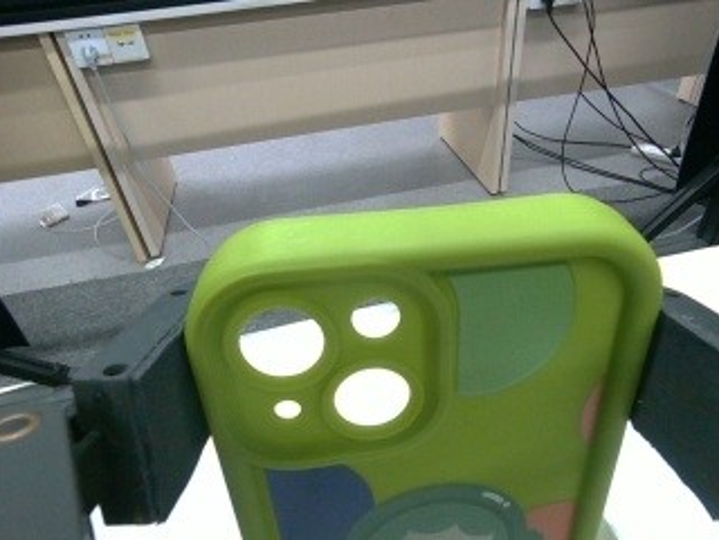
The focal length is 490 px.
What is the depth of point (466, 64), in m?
1.444
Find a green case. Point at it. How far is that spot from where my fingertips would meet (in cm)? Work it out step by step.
Where the fingertips would meet: pixel (417, 303), depth ≈ 11.4 cm
Green case: pixel (419, 399), depth ≈ 8.4 cm
Ahead = object depth - fingertip depth = 8.4 - 11.4 = -3.0 cm
Right of the fingertips ≈ -0.2 cm
Down from the fingertips ≈ 1.5 cm
Straight-line distance = √(ahead² + right² + down²) = √((-3.0)² + (-0.2)² + 1.5²) = 3.4 cm
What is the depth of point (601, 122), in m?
2.076
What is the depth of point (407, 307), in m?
0.078
